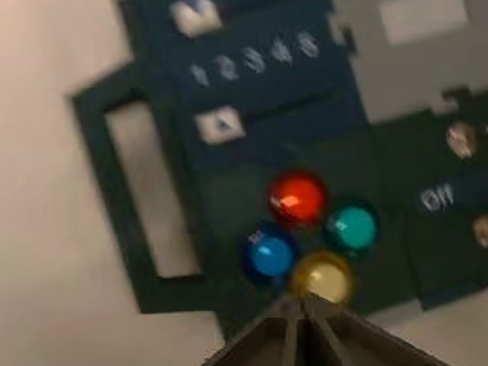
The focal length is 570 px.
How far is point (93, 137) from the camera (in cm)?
28.5
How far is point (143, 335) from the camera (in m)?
0.372
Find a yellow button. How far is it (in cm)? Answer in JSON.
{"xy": [322, 276], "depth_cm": 30.0}
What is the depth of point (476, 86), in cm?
31.7
